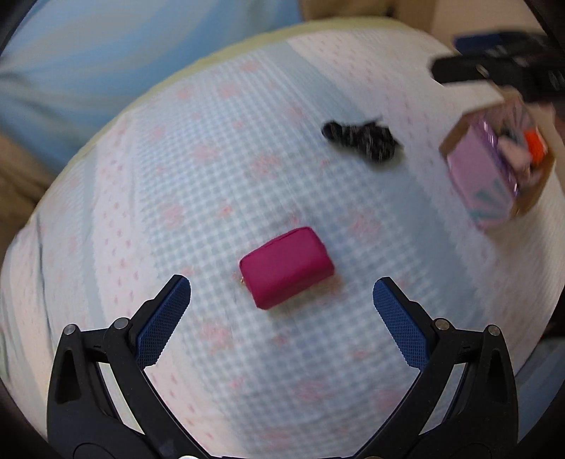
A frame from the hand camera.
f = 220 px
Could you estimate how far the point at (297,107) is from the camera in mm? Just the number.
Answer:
351
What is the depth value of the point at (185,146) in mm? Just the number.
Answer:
357
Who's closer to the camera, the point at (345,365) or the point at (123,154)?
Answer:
point at (345,365)
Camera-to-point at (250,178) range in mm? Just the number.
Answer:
318
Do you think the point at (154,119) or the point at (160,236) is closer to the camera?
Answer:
point at (160,236)
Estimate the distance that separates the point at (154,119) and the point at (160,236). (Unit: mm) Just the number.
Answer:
287
